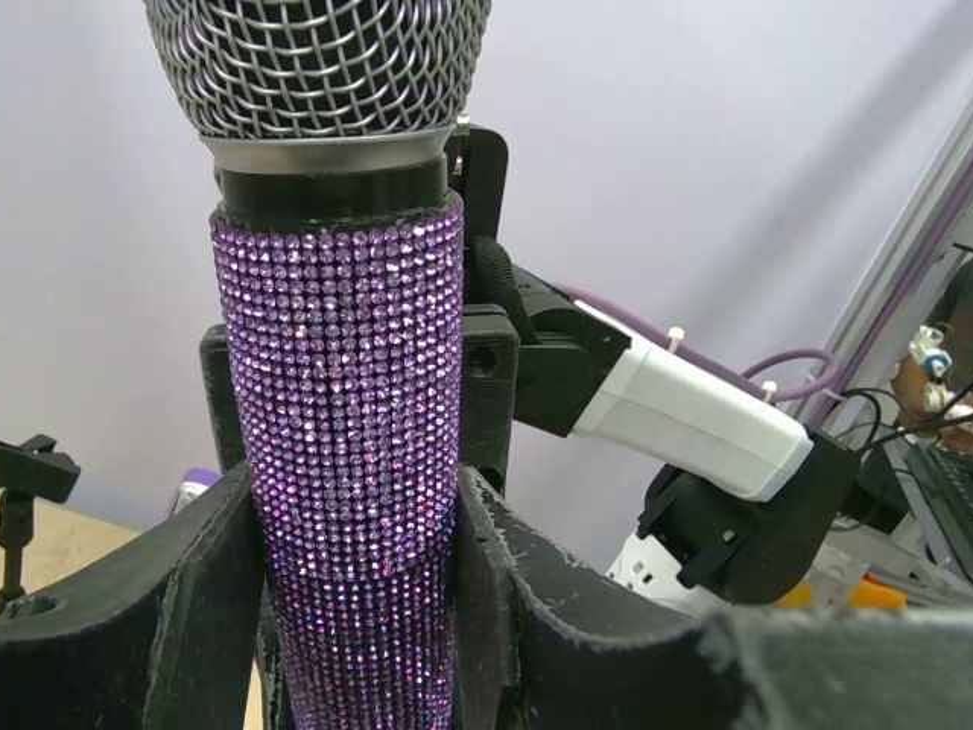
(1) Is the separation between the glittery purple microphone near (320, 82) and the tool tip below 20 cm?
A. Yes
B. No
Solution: A
